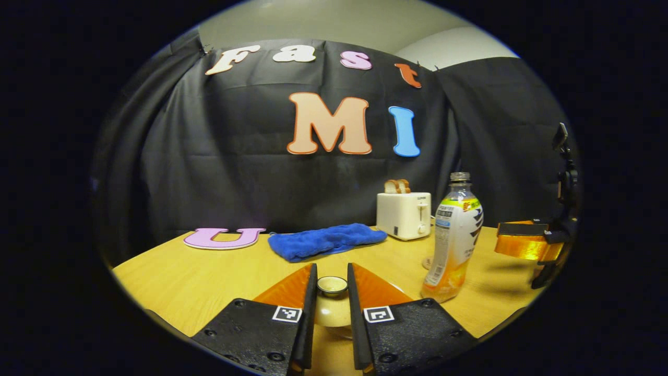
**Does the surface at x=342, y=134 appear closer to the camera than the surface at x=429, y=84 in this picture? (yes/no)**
Yes.

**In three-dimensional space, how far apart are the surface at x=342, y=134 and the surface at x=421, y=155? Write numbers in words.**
Nineteen inches.

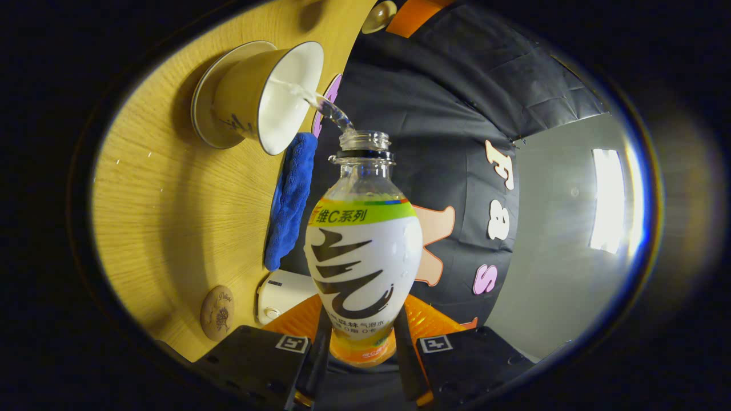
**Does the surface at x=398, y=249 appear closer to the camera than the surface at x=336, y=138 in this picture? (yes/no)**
Yes.

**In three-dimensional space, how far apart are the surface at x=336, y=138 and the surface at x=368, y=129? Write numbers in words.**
Six inches.

